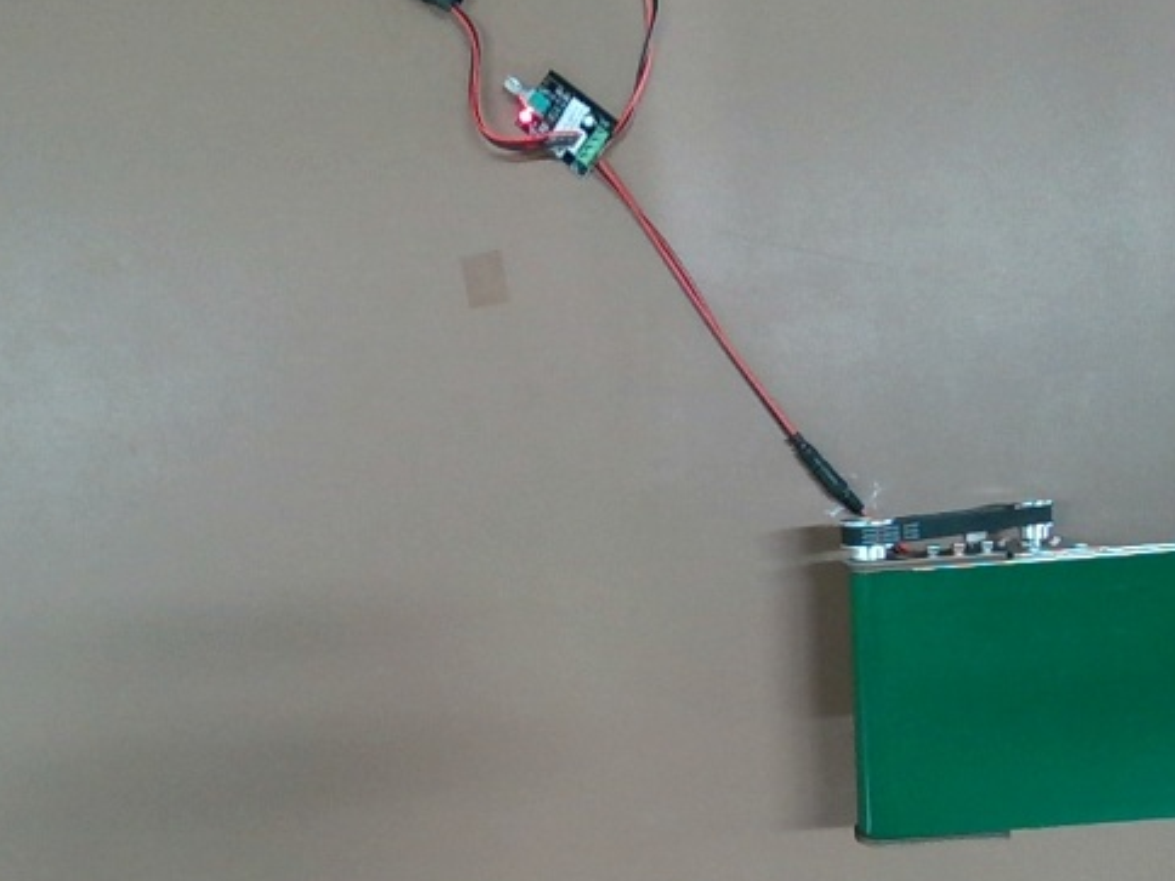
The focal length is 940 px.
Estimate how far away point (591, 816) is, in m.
0.589
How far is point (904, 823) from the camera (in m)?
0.510
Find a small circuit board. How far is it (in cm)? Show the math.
Location: (552, 108)
Opposite edges: (512, 77), (602, 151)
Apparent size = √((602 − 512)² + (151 − 77)²) = 117 px
Physical size ≈ 6.6 cm
Distance = focal length × physical size ÷ apparent size = 940 × 6.6 ÷ 117 = 53.0 cm
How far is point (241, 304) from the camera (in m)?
0.551
